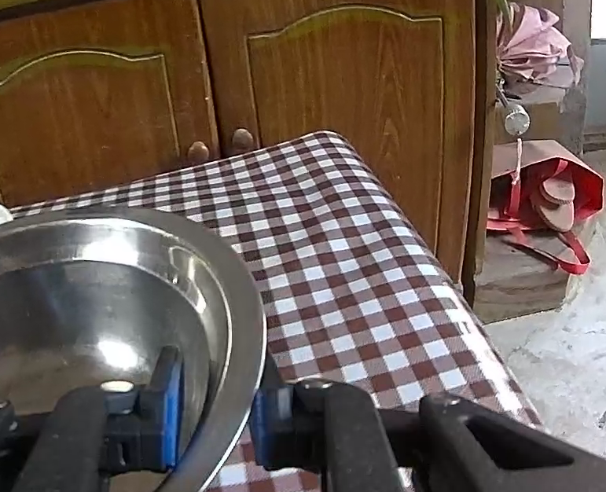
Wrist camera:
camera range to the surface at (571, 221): 107.7 centimeters
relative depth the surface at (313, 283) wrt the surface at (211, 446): 37.6 centimeters
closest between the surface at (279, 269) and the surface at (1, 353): the surface at (1, 353)
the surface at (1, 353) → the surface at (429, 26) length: 69.6 centimeters
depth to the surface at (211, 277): 15.6 centimeters
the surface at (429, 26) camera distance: 72.9 centimeters
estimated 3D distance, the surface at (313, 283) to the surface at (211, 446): 37.7 centimeters
